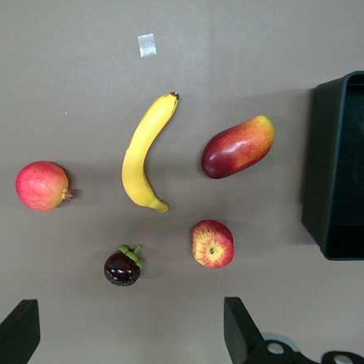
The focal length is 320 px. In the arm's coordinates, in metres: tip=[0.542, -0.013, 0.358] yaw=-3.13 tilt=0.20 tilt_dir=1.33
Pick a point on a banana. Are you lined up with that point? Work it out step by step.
Banana: at (144, 153)
Spot straight below the gripper: (157, 163)
Gap right in the picture ≈ -0.019 m
Gap up in the picture ≈ 0.022 m
Picture right, in the arm's axes = (cos(yaw), sin(yaw)) = (cos(-3.13), sin(-3.13)) = (-1.000, -0.012)
Picture up, in the arm's axes = (-sin(yaw), cos(yaw)) = (0.012, -1.000)
Move = gap right · picture right + gap up · picture up = -0.019 · (-1.000, -0.012) + 0.022 · (0.012, -1.000) = (0.019, -0.022) m
Goal = tip + move = (0.542, -0.013) + (0.019, -0.022) = (0.561, -0.035) m
Length of the move = √(0.019² + (-0.022)²) = 0.029 m
Lined up (within 0.02 m)? 0.029 ≥ 0.02, so no
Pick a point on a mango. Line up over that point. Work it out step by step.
Mango: at (238, 147)
Spot straight below the gripper: (157, 163)
Gap right in the picture ≈ 0.116 m
Gap up in the picture ≈ 0.034 m
Picture right, in the arm's axes = (cos(yaw), sin(yaw)) = (cos(-3.13), sin(-3.13)) = (-1.000, -0.012)
Picture up, in the arm's axes = (-sin(yaw), cos(yaw)) = (0.012, -1.000)
Move = gap right · picture right + gap up · picture up = 0.116 · (-1.000, -0.012) + 0.034 · (0.012, -1.000) = (-0.116, -0.035) m
Goal = tip + move = (0.542, -0.013) + (-0.116, -0.035) = (0.426, -0.048) m
Length of the move = √((-0.116)² + (-0.035)²) = 0.121 m
Lined up before the move (within 0.02 m)? 0.121 ≥ 0.02, so no
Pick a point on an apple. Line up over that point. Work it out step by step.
Apple: at (213, 244)
Spot straight below the gripper: (157, 163)
Gap right in the picture ≈ 0.087 m
Gap up in the picture ≈ -0.115 m
Picture right, in the arm's axes = (cos(yaw), sin(yaw)) = (cos(-3.13), sin(-3.13)) = (-1.000, -0.012)
Picture up, in the arm's axes = (-sin(yaw), cos(yaw)) = (0.012, -1.000)
Move = gap right · picture right + gap up · picture up = 0.087 · (-1.000, -0.012) + (-0.115) · (0.012, -1.000) = (-0.088, 0.114) m
Goal = tip + move = (0.542, -0.013) + (-0.088, 0.114) = (0.454, 0.101) m
Length of the move = √((-0.088)² + 0.114²) = 0.144 m
Lined up before the move (within 0.02 m)? 0.144 ≥ 0.02, so no
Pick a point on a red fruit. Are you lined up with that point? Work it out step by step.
Red fruit: at (41, 186)
Spot straight below the gripper: (157, 163)
Gap right in the picture ≈ -0.169 m
Gap up in the picture ≈ -0.018 m
Picture right, in the arm's axes = (cos(yaw), sin(yaw)) = (cos(-3.13), sin(-3.13)) = (-1.000, -0.012)
Picture up, in the arm's axes = (-sin(yaw), cos(yaw)) = (0.012, -1.000)
Move = gap right · picture right + gap up · picture up = -0.169 · (-1.000, -0.012) + (-0.018) · (0.012, -1.000) = (0.169, 0.020) m
Goal = tip + move = (0.542, -0.013) + (0.169, 0.020) = (0.711, 0.007) m
Length of the move = √(0.169² + 0.020²) = 0.170 m
Lined up (within 0.02 m)? 0.170 ≥ 0.02, so no
